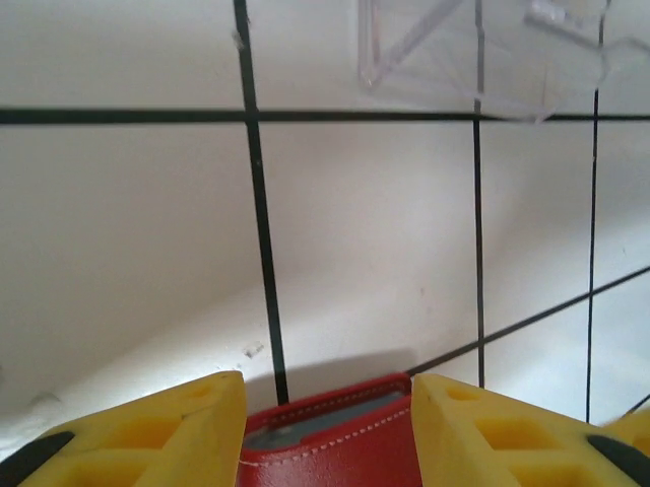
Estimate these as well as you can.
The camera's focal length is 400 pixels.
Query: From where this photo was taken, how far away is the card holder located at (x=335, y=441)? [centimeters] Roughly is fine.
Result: Close to 12 centimeters.
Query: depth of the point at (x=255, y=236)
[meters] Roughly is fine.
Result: The camera is 0.12 meters from the point at (x=255, y=236).
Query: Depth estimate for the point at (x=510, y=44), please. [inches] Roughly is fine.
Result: I'd say 7 inches.
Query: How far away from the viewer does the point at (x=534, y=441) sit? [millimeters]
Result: That's 68 millimeters.
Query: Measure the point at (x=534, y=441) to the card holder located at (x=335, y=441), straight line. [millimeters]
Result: It's about 70 millimeters.
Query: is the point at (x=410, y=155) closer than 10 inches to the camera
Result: yep
